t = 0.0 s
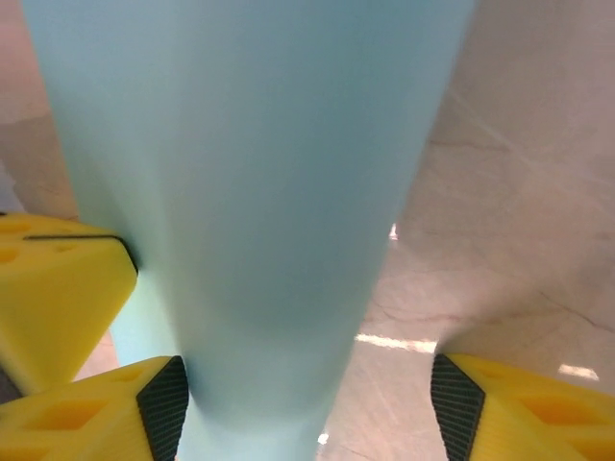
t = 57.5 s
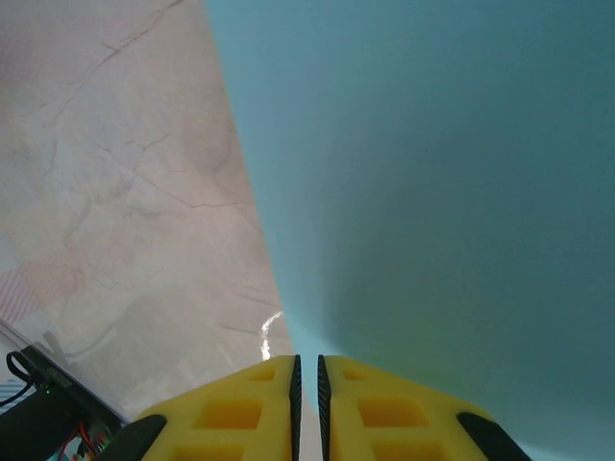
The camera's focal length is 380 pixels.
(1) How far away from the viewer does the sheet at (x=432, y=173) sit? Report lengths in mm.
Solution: approximately 72 millimetres
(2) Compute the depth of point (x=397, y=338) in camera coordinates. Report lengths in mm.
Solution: approximately 96 millimetres
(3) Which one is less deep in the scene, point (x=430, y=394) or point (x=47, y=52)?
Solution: point (x=430, y=394)
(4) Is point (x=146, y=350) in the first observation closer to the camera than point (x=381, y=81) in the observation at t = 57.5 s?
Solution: no
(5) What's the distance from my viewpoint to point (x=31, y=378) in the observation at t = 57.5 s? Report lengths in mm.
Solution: approximately 423 millimetres
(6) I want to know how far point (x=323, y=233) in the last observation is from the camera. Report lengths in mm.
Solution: approximately 95 millimetres
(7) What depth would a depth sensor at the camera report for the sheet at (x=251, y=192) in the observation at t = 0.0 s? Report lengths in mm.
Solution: approximately 82 millimetres
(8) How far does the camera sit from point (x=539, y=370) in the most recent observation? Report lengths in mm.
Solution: approximately 77 millimetres
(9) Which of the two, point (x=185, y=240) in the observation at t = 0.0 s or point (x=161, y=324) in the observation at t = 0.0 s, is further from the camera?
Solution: point (x=161, y=324) in the observation at t = 0.0 s
